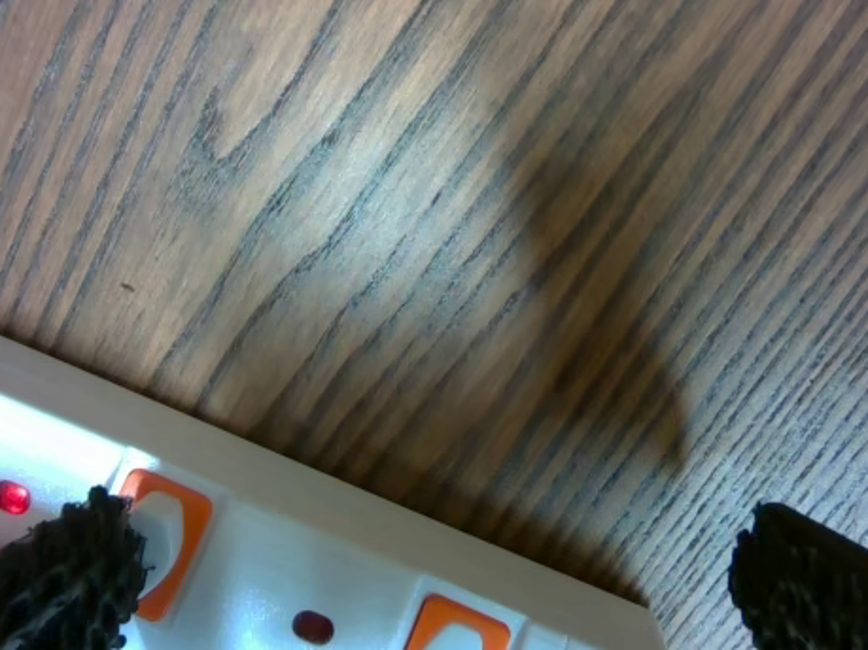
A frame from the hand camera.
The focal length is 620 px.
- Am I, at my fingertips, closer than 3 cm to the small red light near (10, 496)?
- Nope
